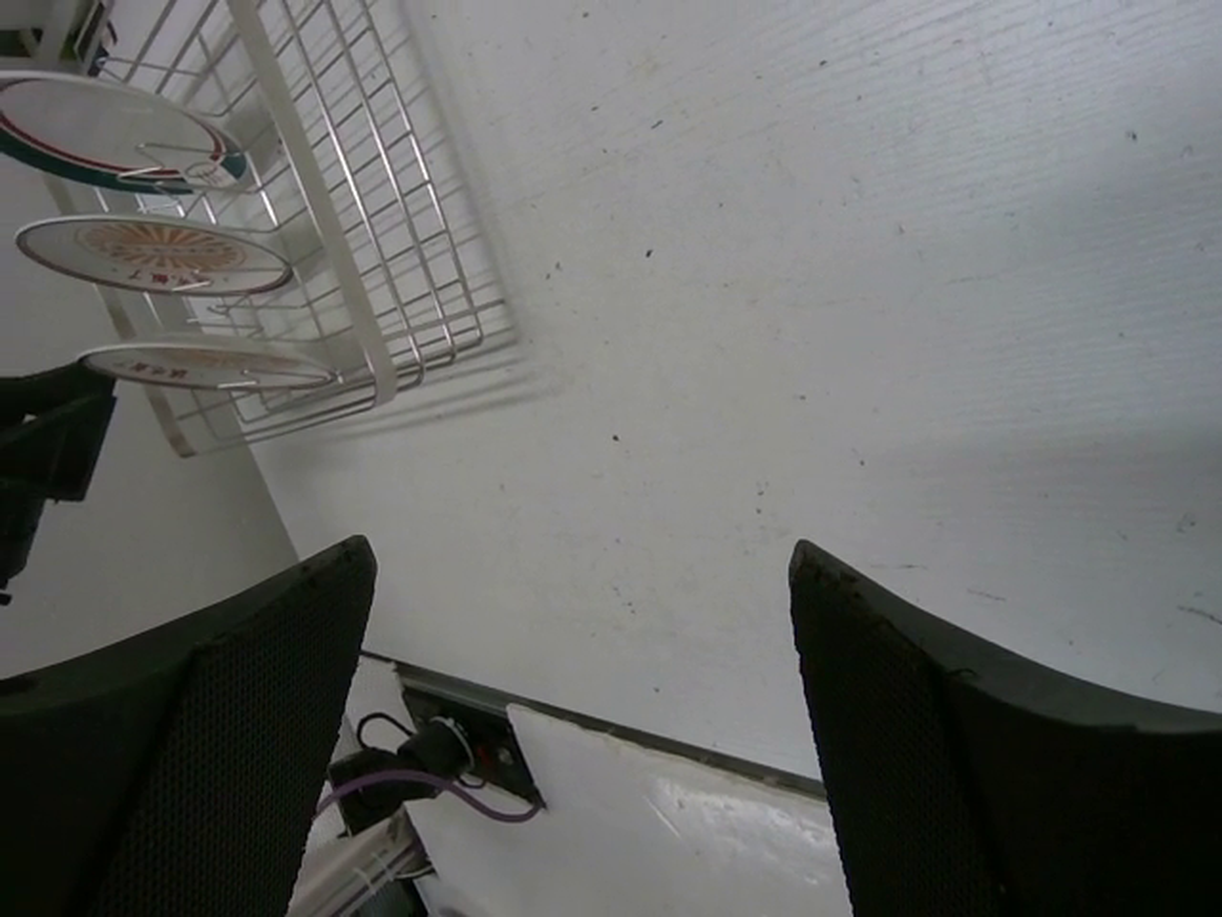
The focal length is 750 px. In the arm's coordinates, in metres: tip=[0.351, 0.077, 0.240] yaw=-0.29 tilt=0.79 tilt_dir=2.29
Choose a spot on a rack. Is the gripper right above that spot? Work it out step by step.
Rack: pixel (354, 191)
Spot straight below the gripper: (960, 310)
Error right in the picture ≈ -0.375 m
Error up in the picture ≈ 0.010 m
Picture right, in the arm's axes = (cos(yaw), sin(yaw)) = (cos(-0.29), sin(-0.29)) = (0.958, -0.286)
Picture up, in the arm's axes = (-sin(yaw), cos(yaw)) = (0.286, 0.958)
Move = error right × picture right + error up × picture up = -0.375 × (0.958, -0.286) + 0.010 × (0.286, 0.958) = (-0.356, 0.117) m
Target = tip + move = (0.351, 0.077) + (-0.356, 0.117) = (-0.005, 0.194) m
Length of the move = √((-0.356)² + 0.117²) = 0.375 m
Lined up (within 0.02 m)? 0.375 ≥ 0.02, so no
